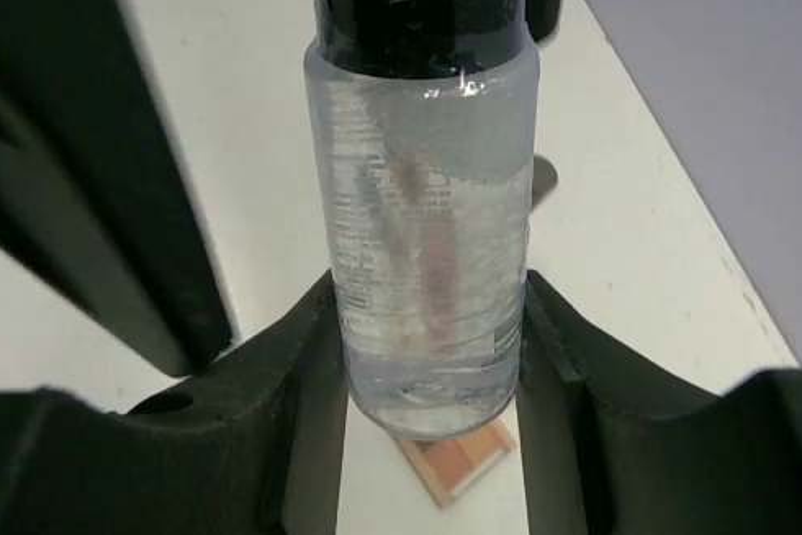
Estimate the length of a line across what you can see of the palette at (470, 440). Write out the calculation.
Real span ≈ 6.9 cm
Endpoints: (418, 475), (500, 421)
Span in pixels = √((500 - 418)² + (475 - 421)²) = 98 px
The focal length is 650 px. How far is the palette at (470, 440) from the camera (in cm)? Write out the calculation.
Depth = focal length × real span / span in pixels = 650 × 6.9 / 98 = 45.8 cm
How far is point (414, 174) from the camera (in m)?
0.094
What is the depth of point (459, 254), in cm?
10.1
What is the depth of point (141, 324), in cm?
7.8
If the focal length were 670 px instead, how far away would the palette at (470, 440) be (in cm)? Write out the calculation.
Depth = focal length × real span / span in pixels = 670 × 6.9 / 98 = 47.2 cm
